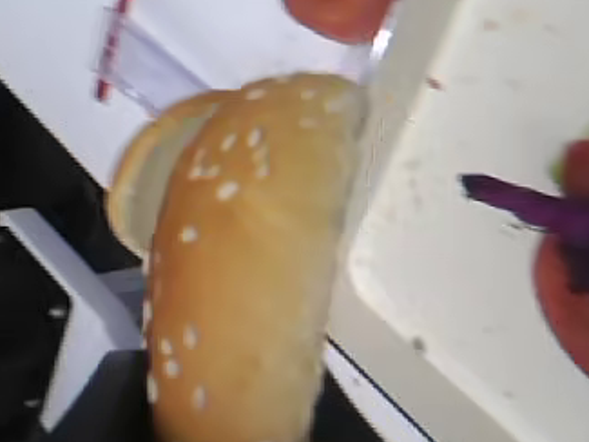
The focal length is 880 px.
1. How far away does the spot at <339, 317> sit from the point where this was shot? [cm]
Maybe 37.3 cm.
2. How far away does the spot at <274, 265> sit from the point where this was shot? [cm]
Maybe 8.2 cm.
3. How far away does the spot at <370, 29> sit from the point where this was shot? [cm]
Maybe 33.3 cm.
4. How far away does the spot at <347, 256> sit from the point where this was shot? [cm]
Maybe 38.5 cm.
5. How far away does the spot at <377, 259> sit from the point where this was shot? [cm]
Maybe 37.3 cm.
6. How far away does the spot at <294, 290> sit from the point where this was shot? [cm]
Maybe 8.3 cm.
